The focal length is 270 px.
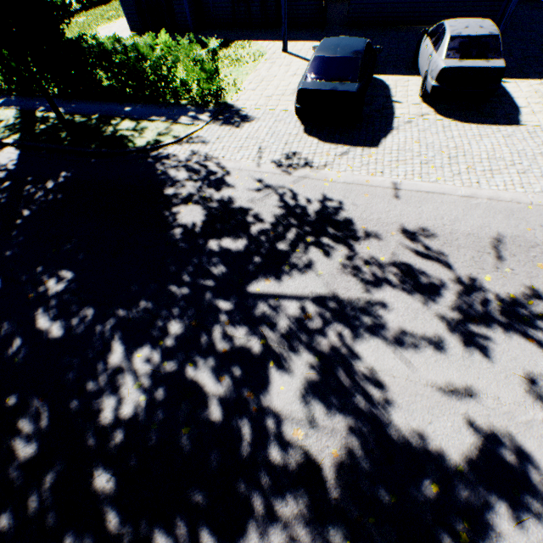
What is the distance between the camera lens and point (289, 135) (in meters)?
8.01

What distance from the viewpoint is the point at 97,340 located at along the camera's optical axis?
4559 mm

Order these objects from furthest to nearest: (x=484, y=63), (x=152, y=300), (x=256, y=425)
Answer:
(x=484, y=63) > (x=152, y=300) > (x=256, y=425)

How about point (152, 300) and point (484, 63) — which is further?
point (484, 63)

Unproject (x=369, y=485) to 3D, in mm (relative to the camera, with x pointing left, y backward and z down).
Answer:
(-1165, -3227, 2546)

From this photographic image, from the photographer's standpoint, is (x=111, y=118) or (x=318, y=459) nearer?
(x=318, y=459)

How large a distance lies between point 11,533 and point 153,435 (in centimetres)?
175

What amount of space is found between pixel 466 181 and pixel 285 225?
4.40 meters

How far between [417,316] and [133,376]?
459cm

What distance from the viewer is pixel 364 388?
3.87m

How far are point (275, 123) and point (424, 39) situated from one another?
20.9ft

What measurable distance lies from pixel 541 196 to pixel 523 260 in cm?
213

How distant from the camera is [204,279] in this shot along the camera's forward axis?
516 centimetres

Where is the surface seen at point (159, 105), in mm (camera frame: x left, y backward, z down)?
(4044, -9766, -5966)

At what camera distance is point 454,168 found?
6637mm

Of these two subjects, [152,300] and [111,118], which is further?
[111,118]

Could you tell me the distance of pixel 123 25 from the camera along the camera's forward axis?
58.5 ft

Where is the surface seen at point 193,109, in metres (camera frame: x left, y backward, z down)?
(2.73, -9.43, -5.64)

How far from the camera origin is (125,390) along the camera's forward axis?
159 inches

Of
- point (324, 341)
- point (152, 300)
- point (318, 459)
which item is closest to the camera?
point (318, 459)

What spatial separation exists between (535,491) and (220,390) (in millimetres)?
3943

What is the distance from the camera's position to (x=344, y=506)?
3.13 meters

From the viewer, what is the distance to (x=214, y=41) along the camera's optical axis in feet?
27.5
